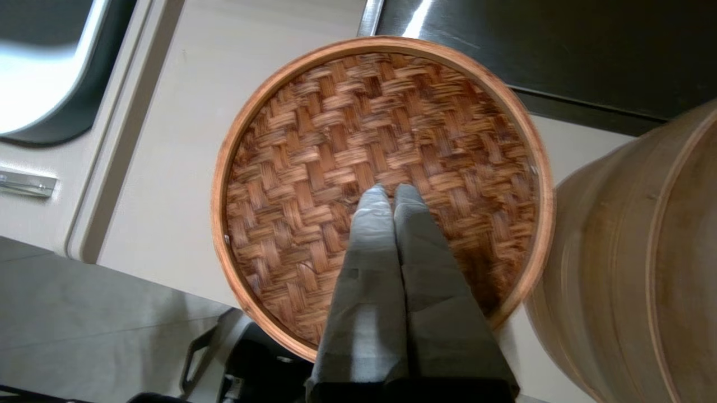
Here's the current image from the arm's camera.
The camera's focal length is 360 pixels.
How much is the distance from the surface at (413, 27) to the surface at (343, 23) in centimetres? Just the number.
7.7
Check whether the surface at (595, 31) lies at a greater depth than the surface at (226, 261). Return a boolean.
True
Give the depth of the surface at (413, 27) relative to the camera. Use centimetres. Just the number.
38.6
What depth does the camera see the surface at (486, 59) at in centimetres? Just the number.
37.1
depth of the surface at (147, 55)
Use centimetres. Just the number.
40.7
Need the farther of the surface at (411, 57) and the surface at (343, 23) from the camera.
surface at (343, 23)
